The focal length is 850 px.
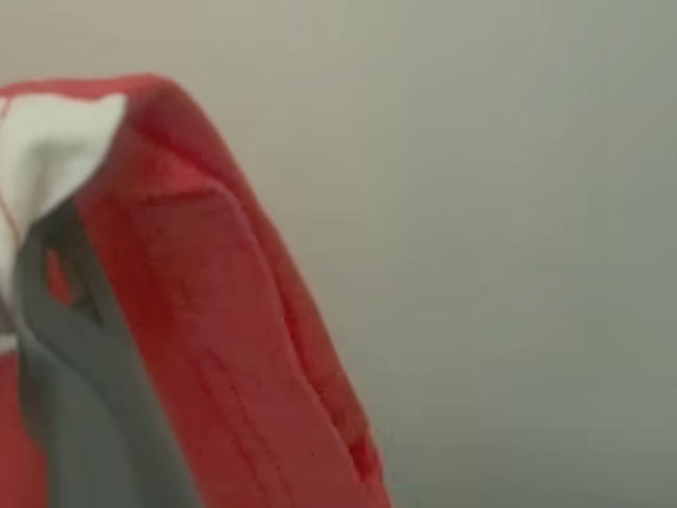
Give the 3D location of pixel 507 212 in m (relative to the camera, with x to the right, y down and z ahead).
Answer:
(0.057, -0.016, 0.338)

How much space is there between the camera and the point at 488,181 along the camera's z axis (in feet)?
1.081

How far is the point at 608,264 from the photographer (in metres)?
0.354

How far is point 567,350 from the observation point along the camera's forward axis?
15.09 inches

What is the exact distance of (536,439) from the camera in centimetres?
42.1

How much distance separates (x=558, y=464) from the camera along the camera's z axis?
43.3 centimetres

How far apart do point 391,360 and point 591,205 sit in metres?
0.100

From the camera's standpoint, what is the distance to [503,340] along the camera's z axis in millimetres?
378

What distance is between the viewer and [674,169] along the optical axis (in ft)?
1.079

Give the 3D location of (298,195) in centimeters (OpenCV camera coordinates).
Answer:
(-1.4, -2.2, 33.1)

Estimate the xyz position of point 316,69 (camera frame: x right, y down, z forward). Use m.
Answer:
(-0.006, -0.062, 0.298)

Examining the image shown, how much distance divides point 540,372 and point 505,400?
0.069 feet

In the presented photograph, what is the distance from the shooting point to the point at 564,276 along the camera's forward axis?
14.08 inches

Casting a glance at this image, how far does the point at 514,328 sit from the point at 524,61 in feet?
0.381

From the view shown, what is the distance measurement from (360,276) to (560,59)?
10.8cm

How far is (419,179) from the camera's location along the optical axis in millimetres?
328
